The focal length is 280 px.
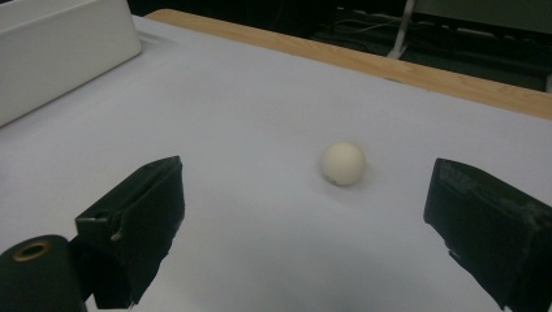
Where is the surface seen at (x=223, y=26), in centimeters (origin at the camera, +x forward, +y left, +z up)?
(56.4, 10.5, 25.8)

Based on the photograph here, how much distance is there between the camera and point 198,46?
0.474 metres

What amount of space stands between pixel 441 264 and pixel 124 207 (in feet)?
0.757

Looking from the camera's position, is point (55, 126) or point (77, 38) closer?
point (55, 126)

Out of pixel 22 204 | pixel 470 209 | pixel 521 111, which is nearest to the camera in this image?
pixel 470 209

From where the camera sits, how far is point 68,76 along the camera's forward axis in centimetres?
37.5

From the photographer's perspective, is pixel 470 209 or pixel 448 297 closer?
pixel 470 209

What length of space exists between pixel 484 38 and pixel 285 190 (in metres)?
2.174

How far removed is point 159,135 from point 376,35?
1881 millimetres

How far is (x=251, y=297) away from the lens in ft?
0.667

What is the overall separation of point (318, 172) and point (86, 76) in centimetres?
35.3

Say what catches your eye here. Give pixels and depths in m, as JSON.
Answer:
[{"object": "ball", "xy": [344, 163], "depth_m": 0.243}]

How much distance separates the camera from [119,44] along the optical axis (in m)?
0.417

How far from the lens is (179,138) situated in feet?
1.050

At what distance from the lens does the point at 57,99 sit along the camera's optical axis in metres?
0.379

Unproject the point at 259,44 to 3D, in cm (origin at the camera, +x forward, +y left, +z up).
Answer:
(50.9, 2.9, 20.0)

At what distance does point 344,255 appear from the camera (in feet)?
0.726

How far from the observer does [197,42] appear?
482mm
